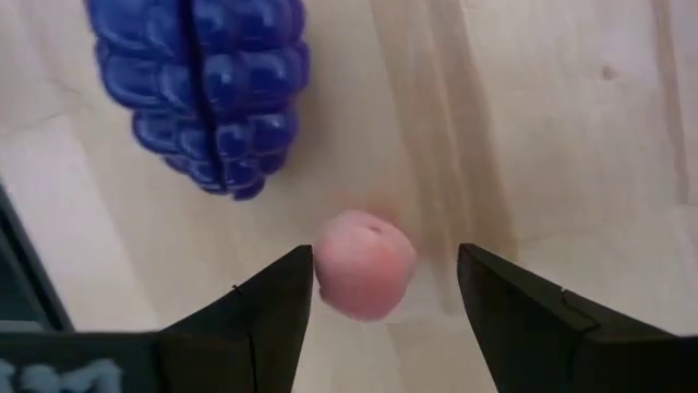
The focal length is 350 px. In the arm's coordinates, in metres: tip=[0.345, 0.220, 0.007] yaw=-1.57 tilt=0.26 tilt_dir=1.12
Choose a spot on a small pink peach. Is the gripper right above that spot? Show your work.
Small pink peach: pixel (365, 265)
Where the gripper would land: (384, 258)
Error right in the picture ≈ -0.004 m
Error up in the picture ≈ 0.001 m
Picture right, in the arm's axes = (cos(yaw), sin(yaw)) = (cos(-1.57), sin(-1.57)) = (0.001, -1.000)
Picture up, in the arm's axes = (-sin(yaw), cos(yaw)) = (1.000, 0.001)
Move = error right * picture right + error up * picture up = -0.004 * (0.001, -1.000) + 0.001 * (1.000, 0.001) = (0.001, 0.004) m
Goal = tip + move = (0.345, 0.220) + (0.001, 0.004) = (0.346, 0.224) m
Length of the move = sqrt(0.001^2 + 0.004^2) = 0.004 m
Lined up (within 0.02 m)? 0.004 < 0.02, so yes
